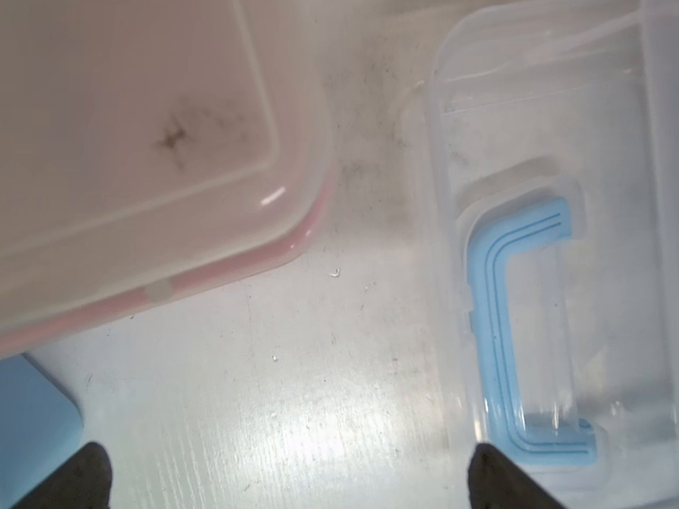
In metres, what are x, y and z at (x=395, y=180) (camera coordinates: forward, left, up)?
(0.196, -0.028, 0.036)

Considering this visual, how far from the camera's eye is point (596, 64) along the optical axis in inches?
8.42

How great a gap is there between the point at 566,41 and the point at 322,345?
7.75 inches

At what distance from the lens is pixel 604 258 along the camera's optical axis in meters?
0.22

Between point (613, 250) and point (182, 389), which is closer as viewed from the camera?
point (182, 389)

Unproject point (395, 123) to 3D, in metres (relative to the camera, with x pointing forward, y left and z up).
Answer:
(0.193, -0.028, 0.063)

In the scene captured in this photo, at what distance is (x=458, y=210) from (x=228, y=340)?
138 mm

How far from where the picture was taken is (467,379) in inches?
8.29

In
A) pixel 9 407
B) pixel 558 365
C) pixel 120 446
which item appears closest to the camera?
pixel 9 407

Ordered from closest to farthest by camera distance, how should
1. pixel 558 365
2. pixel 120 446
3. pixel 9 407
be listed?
pixel 9 407, pixel 120 446, pixel 558 365

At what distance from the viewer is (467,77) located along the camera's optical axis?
20.0 cm

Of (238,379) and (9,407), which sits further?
(238,379)

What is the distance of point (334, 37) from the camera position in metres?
0.18

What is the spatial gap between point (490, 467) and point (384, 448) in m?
0.12

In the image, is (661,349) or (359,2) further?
(661,349)

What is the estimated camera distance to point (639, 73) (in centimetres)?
21.9

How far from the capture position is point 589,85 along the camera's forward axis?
21.4cm

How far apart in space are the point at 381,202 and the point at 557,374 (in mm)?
134

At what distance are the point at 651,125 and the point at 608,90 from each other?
0.03m

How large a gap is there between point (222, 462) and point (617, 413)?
0.22m

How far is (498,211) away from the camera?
208 mm

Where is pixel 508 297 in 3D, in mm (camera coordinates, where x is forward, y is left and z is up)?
(212, -90, -22)

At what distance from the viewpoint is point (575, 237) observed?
217 mm
